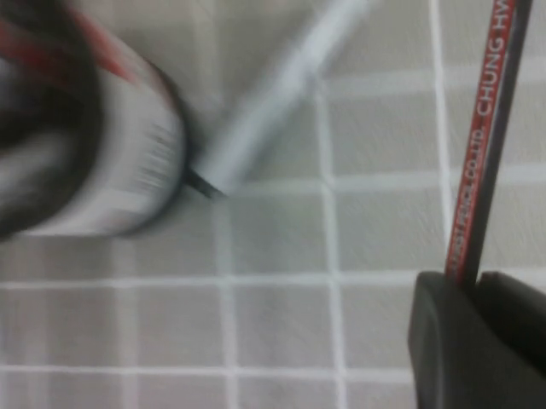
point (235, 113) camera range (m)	0.246
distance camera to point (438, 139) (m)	0.229
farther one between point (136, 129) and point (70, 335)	point (70, 335)
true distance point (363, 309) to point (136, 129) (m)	0.125
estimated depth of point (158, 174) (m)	0.215
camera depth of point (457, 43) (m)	0.228
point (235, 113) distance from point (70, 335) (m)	0.139
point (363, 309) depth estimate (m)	0.233
